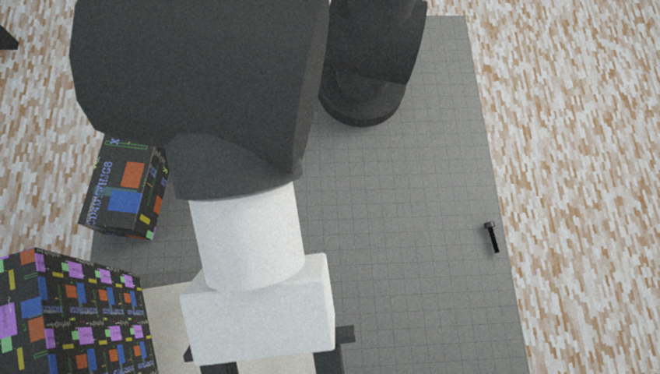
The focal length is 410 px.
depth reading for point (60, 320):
34.5 cm
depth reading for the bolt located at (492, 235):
59.2 cm
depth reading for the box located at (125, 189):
52.0 cm
